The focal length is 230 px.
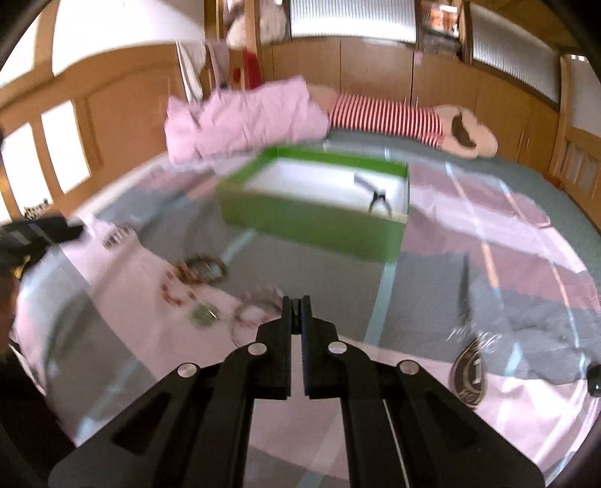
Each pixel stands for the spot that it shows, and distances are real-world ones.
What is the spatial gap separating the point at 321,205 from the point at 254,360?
22.2 cm

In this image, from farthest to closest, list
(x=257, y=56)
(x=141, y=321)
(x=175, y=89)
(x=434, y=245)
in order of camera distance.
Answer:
(x=257, y=56) > (x=175, y=89) > (x=434, y=245) > (x=141, y=321)

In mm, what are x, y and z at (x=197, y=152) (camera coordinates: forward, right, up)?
(601, -296, 273)

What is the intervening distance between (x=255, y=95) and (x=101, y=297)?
0.761 m

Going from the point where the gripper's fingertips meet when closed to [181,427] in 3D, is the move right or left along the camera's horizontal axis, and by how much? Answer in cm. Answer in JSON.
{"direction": "left", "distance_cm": 3.3}

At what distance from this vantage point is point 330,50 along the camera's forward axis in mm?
885

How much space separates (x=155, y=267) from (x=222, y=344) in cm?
16.9

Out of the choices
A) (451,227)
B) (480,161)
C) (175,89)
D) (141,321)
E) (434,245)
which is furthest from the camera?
(480,161)

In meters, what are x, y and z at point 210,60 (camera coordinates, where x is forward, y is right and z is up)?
(0.683, -0.359, 0.767)

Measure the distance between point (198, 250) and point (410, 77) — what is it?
124.0cm

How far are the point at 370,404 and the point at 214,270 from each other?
268 millimetres

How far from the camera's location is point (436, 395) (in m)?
0.050

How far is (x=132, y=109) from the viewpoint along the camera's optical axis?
0.483 meters

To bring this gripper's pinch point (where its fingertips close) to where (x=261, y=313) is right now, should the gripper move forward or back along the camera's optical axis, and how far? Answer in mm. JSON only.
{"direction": "forward", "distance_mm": 108}

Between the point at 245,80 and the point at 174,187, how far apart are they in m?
0.868

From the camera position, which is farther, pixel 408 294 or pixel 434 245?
pixel 434 245

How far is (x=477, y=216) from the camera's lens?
1.221 ft

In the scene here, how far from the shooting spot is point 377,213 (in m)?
0.251

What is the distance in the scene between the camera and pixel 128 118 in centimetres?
48.4

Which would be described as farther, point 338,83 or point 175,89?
point 338,83

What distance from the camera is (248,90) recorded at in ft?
3.330

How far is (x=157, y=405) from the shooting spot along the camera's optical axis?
0.048 metres

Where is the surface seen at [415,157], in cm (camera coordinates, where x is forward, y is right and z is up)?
(62.4, 37.0, 27.4)

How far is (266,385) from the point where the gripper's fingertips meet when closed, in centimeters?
6.6

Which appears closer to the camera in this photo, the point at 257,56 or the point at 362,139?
the point at 362,139

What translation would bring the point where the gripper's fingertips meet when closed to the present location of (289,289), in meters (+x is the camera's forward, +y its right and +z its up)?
(0.134, -0.010, -0.015)

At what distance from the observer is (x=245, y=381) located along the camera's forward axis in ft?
0.202
